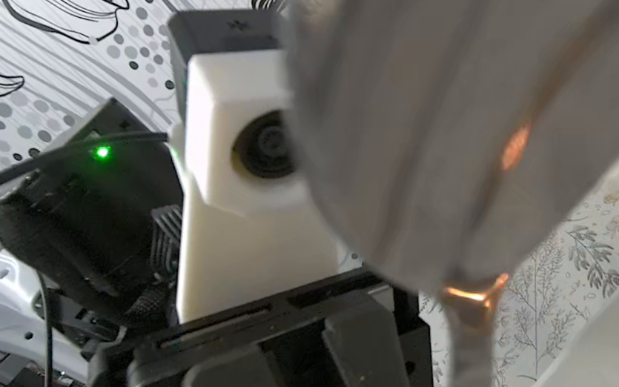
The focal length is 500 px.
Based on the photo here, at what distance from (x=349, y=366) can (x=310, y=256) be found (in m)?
0.042

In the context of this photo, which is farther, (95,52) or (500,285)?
(95,52)

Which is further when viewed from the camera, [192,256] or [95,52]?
[95,52]

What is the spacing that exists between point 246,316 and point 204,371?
0.085ft

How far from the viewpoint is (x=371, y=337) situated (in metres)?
0.139

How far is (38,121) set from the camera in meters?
0.718

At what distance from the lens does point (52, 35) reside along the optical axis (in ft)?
2.224

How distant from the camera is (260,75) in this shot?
0.116 metres

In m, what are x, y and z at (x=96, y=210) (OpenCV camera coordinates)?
(-0.072, 0.006, 0.205)

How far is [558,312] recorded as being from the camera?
409mm

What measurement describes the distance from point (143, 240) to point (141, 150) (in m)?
0.032

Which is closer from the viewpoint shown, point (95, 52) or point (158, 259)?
point (158, 259)

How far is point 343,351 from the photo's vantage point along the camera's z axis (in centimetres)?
13.6

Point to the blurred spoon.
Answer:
(500, 23)

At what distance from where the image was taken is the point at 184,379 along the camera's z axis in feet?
0.448

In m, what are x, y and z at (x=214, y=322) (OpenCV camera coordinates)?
(-0.025, 0.036, 0.158)

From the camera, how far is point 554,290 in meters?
0.431

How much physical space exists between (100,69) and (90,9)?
64 millimetres
